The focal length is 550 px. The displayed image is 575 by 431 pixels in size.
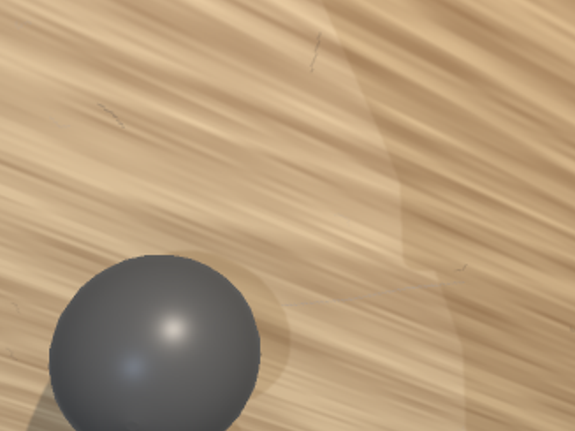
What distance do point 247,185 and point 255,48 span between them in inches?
1.55

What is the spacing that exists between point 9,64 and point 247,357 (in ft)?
0.335

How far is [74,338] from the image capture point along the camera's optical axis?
13.6 centimetres

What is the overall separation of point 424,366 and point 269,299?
0.061 meters

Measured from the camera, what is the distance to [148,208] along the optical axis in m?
0.172

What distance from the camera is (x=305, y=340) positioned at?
18.9 centimetres

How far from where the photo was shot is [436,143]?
0.162m

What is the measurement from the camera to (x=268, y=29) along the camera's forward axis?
0.152 meters

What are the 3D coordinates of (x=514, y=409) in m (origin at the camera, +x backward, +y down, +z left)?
(-0.198, 0.072, -0.085)

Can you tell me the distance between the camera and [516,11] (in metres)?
0.148

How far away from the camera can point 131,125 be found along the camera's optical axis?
0.163 meters

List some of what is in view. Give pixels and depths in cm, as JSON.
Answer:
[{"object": "ball", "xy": [153, 357], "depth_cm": 13.1}]

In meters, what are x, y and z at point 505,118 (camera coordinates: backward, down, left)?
(-0.159, -0.028, -0.063)

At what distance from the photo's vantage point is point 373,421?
202 millimetres
